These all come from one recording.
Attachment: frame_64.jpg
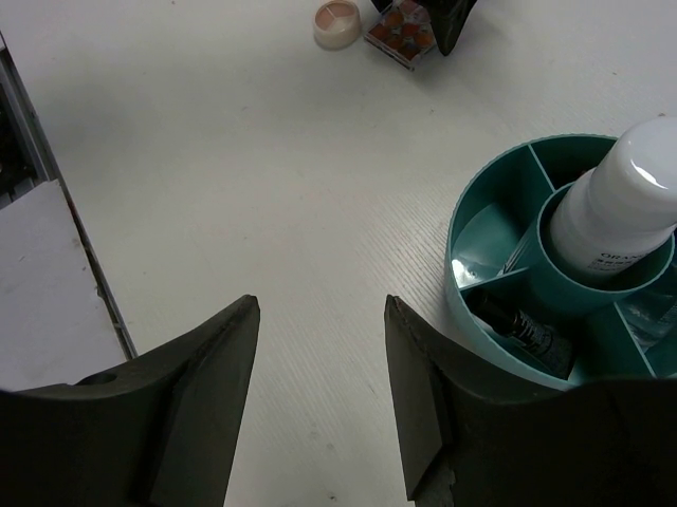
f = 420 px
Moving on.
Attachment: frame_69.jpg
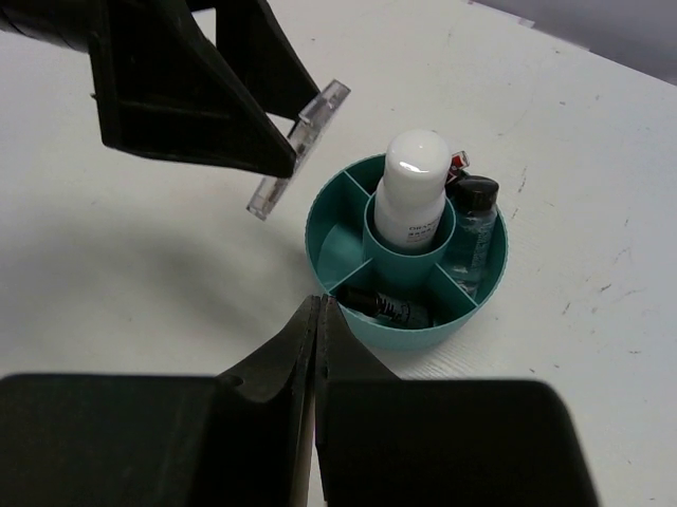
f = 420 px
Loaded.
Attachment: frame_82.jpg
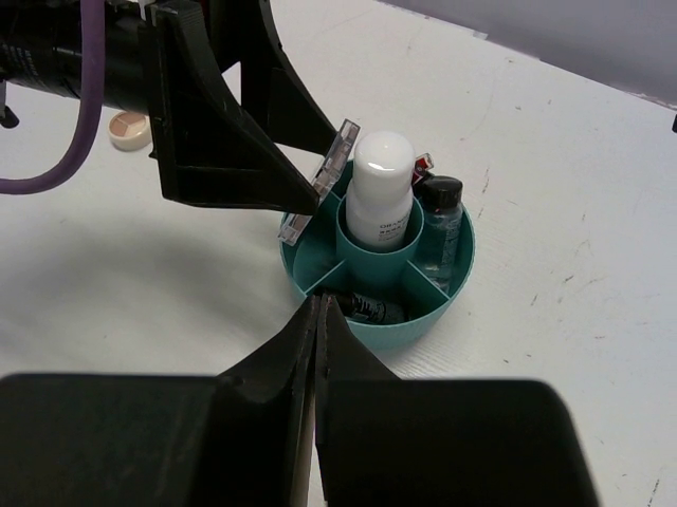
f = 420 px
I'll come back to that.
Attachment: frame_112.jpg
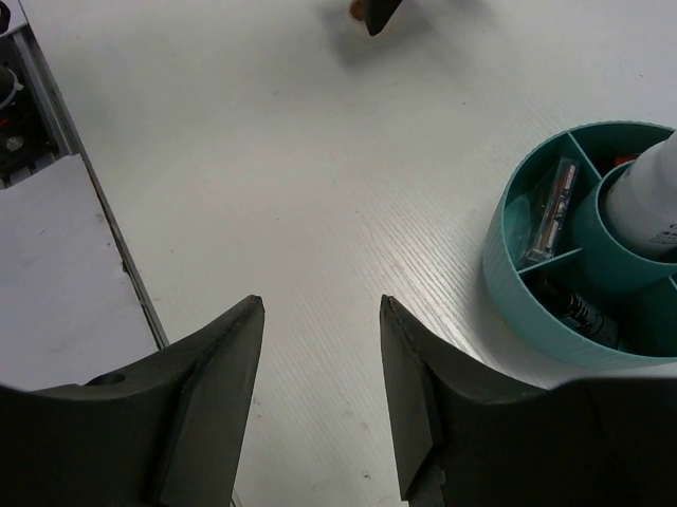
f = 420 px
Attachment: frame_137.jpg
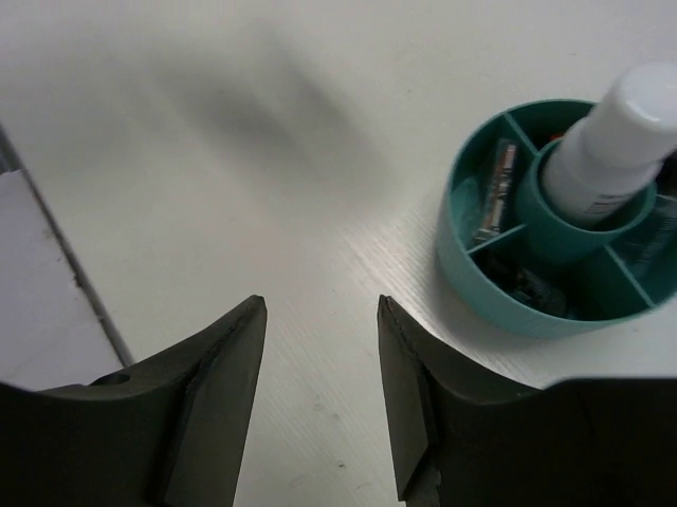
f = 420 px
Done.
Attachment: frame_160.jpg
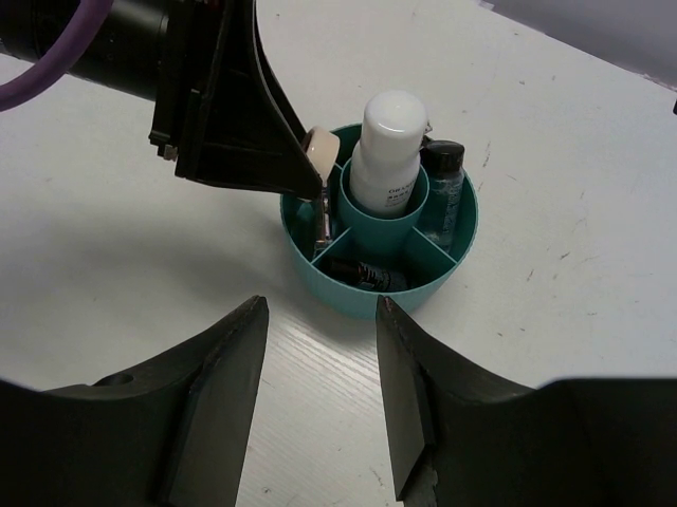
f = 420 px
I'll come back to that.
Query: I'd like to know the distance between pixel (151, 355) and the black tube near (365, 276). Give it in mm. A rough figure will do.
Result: 197
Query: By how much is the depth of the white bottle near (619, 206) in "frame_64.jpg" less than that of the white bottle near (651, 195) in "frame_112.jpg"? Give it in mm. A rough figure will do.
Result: 30
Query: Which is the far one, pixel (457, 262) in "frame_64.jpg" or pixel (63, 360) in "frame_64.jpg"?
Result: pixel (63, 360) in "frame_64.jpg"
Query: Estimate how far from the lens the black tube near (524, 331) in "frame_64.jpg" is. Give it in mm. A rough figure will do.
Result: 234
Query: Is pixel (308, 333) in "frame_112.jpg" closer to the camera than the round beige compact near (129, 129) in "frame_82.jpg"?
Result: Yes.
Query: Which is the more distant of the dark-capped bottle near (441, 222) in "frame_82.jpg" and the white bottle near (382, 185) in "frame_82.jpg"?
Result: dark-capped bottle
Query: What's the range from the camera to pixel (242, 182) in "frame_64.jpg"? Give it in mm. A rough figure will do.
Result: 395
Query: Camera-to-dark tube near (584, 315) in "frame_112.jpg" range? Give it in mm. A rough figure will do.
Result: 241
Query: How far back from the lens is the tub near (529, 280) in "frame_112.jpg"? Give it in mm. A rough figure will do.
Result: 242
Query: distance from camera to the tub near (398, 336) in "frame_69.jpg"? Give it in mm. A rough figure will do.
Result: 287
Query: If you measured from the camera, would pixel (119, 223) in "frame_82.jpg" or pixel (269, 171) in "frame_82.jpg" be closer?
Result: pixel (269, 171) in "frame_82.jpg"
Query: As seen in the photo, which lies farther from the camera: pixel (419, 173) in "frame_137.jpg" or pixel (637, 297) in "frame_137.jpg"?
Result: pixel (419, 173) in "frame_137.jpg"
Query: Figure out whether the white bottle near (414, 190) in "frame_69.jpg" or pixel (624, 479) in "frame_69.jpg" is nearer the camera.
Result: white bottle near (414, 190) in "frame_69.jpg"
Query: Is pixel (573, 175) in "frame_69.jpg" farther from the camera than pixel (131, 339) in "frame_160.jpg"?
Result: Yes.
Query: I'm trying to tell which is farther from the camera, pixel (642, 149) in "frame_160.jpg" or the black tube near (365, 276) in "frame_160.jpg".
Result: pixel (642, 149) in "frame_160.jpg"
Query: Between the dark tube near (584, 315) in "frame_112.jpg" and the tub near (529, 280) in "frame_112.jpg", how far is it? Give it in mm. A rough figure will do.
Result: 38
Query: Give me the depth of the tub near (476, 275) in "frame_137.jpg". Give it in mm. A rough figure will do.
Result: 243
